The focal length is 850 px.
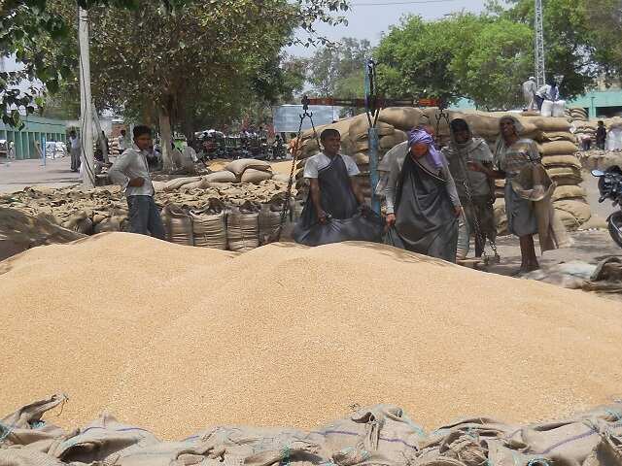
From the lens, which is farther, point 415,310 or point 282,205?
point 282,205

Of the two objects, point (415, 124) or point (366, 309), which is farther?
point (415, 124)

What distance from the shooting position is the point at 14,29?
20.1 feet

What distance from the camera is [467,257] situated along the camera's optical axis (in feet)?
23.8

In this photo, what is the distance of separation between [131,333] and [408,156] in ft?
8.50

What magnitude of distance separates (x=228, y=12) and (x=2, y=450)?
14321 millimetres

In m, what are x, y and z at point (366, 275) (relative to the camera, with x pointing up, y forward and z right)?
(-0.20, 4.10, 0.27)

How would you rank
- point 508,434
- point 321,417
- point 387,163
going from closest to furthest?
point 508,434 < point 321,417 < point 387,163

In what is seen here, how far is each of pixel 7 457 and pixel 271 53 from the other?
18015 millimetres

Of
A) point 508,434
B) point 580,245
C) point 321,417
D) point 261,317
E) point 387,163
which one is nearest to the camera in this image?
point 508,434

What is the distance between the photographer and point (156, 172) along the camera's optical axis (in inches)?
797

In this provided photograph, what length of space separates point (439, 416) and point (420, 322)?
2.13 ft

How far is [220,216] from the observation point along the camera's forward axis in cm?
791

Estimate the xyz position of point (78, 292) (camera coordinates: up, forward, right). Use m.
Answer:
(-0.29, 4.11, -1.13)

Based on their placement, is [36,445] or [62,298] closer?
[36,445]

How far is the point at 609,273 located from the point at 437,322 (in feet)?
7.59

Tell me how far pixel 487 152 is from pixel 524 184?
48cm

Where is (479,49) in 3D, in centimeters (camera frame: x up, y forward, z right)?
(865, 4058, 795)

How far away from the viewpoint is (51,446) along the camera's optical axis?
259cm

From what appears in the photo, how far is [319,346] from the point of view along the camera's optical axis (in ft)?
11.4

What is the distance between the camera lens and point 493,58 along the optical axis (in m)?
39.3

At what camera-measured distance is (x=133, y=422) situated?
316cm

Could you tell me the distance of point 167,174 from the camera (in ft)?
61.0
